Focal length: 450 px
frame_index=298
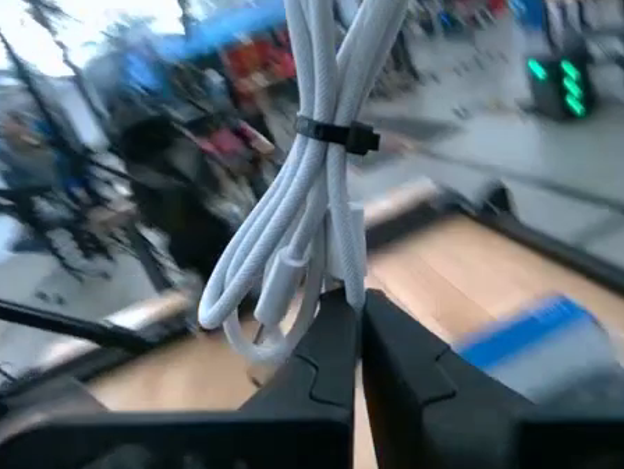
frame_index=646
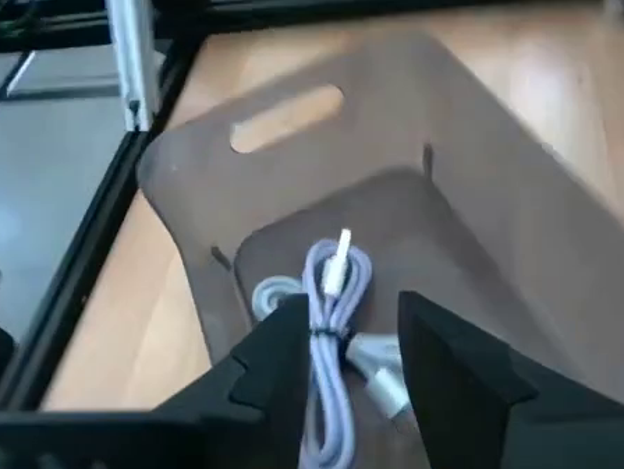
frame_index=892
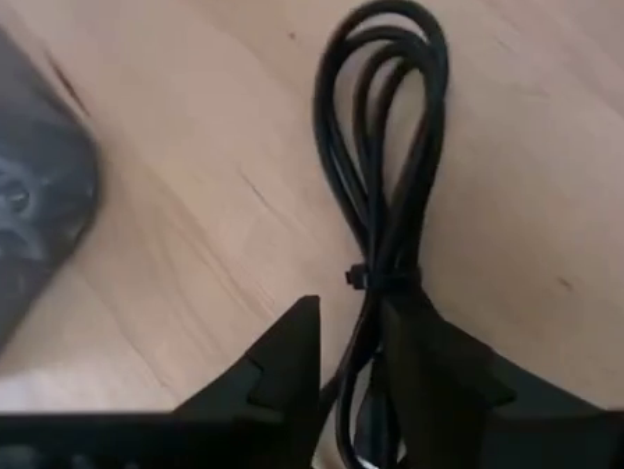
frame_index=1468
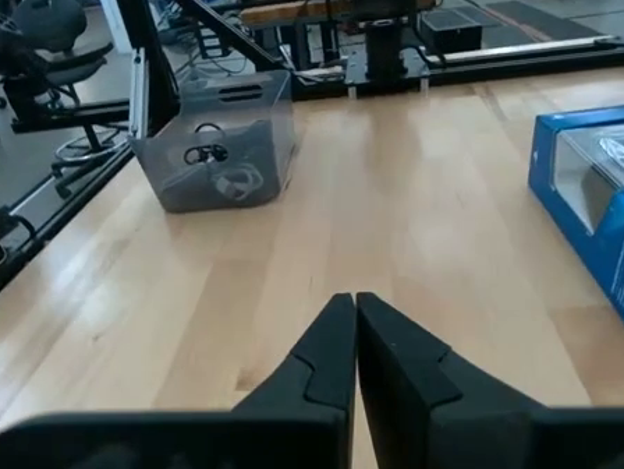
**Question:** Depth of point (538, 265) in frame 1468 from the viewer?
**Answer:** By my estimate, point (538, 265) in frame 1468 is 31 cm from the camera.

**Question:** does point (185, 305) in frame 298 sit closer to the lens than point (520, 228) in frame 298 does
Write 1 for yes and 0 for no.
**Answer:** 0

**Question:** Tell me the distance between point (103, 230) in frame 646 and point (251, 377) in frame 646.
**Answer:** The distance separating point (103, 230) in frame 646 and point (251, 377) in frame 646 is roughly 25 cm.

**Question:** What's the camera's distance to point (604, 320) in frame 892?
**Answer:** The depth of point (604, 320) in frame 892 is 10 cm.

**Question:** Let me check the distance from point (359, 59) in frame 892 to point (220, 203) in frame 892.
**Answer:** Point (359, 59) in frame 892 and point (220, 203) in frame 892 sit about 5 cm from each other.

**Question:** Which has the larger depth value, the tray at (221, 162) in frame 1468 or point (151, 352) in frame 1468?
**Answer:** Comparing the tray at (221, 162) in frame 1468 with point (151, 352) in frame 1468, the object at greater depth is the tray at (221, 162) in frame 1468.

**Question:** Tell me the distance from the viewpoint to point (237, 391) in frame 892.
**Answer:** In camera coordinates, point (237, 391) in frame 892 has a depth of 6 cm.

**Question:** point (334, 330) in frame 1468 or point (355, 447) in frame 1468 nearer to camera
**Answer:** Of point (334, 330) in frame 1468 and point (355, 447) in frame 1468, the lower depth value goes to point (334, 330) in frame 1468.

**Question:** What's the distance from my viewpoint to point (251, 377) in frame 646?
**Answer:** Relative to the camera, point (251, 377) in frame 646 sits at a depth of 6 cm.

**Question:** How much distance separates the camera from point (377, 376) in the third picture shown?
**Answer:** From where the picture was taken, point (377, 376) in the third picture shown is about 11 cm away.

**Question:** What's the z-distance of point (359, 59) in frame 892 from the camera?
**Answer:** From the lens, point (359, 59) in frame 892 is about 11 cm away.

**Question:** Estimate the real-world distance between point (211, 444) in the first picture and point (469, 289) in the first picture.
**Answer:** Between point (211, 444) in the first picture and point (469, 289) in the first picture, the distance is 52 cm.

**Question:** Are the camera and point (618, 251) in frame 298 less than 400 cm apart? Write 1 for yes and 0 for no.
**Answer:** 1

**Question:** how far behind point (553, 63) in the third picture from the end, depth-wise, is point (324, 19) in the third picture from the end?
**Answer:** The depth of point (324, 19) in the third picture from the end exceeds that of point (553, 63) in the third picture from the end by 7 cm.

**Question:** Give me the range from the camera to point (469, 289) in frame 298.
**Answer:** The camera's distance to point (469, 289) in frame 298 comes out to 52 cm.

